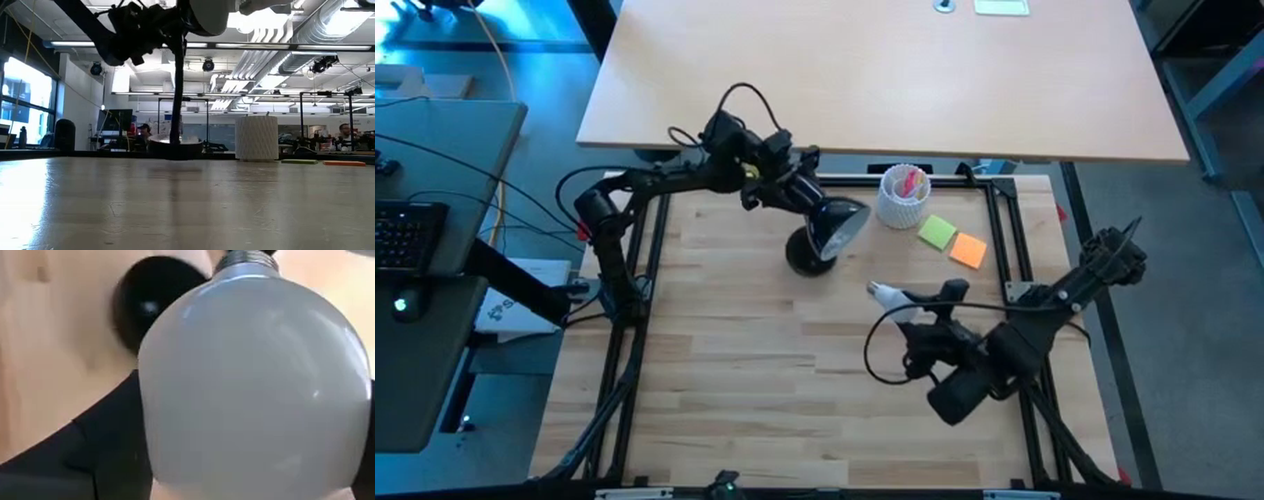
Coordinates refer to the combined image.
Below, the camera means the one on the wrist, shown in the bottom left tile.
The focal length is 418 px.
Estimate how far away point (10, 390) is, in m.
0.339
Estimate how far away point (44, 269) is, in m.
0.419
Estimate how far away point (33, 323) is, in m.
0.382
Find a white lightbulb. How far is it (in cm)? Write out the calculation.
Location: (254, 401)
Edges: (155, 323), (354, 477)
Size in pixels = sqrt((354 - 155)^2 + (477 - 323)^2) = 252 px
Actual size: about 5.2 cm
Distance = focal length * actual size / size in pixels = 418 * 5.2 / 252 = 8.6 cm
